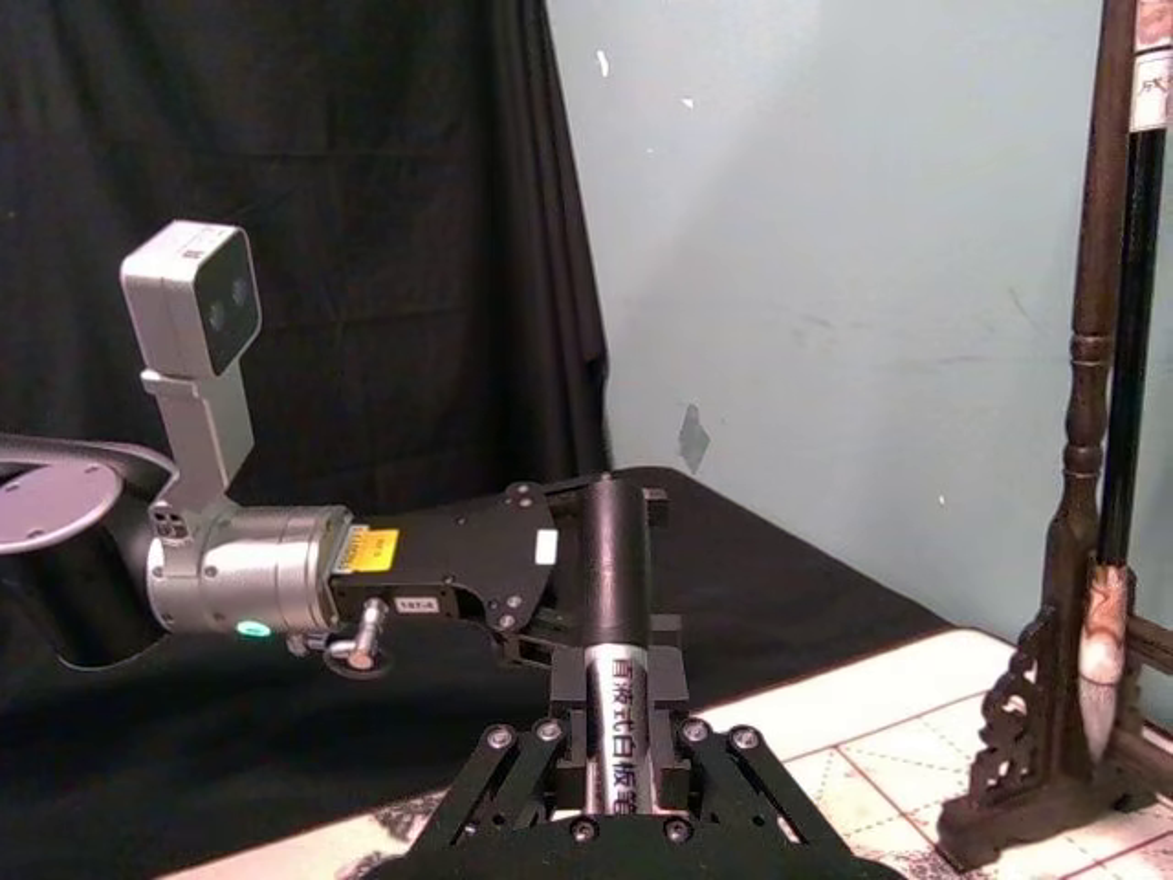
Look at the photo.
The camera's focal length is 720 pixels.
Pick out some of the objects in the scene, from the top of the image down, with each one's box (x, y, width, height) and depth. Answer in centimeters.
1. black curtain: [0, 0, 607, 512], 85.6 cm
2. dark wooden brush stand: [938, 0, 235, 871], 28.5 cm
3. calligraphy brush: [1078, 53, 91, 710], 24.1 cm
4. white calligraphy mat: [170, 631, 1003, 249], 35.5 cm

